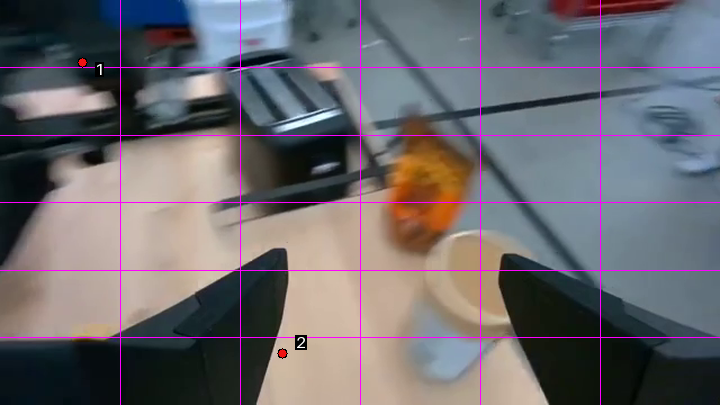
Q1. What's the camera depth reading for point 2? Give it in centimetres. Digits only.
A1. 27.2

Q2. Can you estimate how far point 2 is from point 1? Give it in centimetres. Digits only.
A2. 50.2

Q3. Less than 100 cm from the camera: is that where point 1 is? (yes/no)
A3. Yes

